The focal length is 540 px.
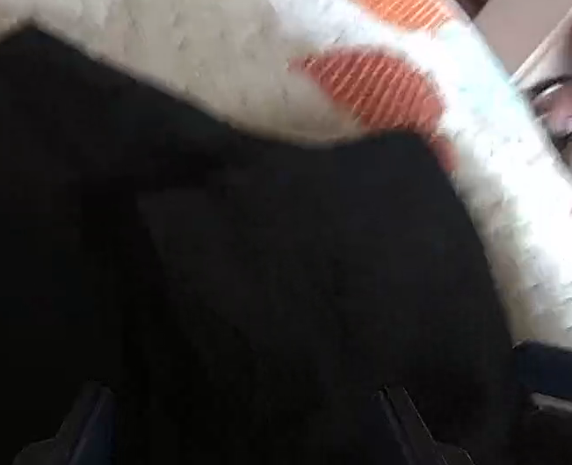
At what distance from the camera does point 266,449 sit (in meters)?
0.128

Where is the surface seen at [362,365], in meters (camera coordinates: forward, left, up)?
(0.147, -0.022, -0.037)

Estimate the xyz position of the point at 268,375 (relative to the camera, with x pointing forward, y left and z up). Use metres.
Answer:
(0.135, 0.004, -0.036)

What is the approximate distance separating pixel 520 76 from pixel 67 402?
1.681 meters

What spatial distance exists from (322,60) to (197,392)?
0.620 ft

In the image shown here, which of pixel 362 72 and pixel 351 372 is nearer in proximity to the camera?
pixel 351 372

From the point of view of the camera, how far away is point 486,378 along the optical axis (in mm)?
159

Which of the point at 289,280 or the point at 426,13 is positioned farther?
the point at 426,13

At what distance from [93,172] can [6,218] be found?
28 millimetres

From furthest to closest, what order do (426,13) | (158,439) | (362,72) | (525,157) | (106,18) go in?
(426,13)
(525,157)
(362,72)
(106,18)
(158,439)

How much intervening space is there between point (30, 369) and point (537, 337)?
20.5 cm

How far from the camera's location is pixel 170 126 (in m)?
0.159

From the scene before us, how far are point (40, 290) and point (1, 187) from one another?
1.24 inches

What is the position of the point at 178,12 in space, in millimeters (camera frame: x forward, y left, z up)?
(242, 50, 106)

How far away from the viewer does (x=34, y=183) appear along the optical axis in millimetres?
135

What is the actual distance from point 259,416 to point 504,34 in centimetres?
169.3

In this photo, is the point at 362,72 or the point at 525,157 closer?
the point at 362,72

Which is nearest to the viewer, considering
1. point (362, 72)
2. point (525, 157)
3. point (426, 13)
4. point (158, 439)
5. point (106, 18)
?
point (158, 439)

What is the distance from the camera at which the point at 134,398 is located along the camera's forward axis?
12.2 cm

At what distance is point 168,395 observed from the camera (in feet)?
0.410

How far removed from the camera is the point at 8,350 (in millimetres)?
112

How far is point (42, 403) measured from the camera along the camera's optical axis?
0.111 m

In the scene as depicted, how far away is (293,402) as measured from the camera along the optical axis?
0.442ft
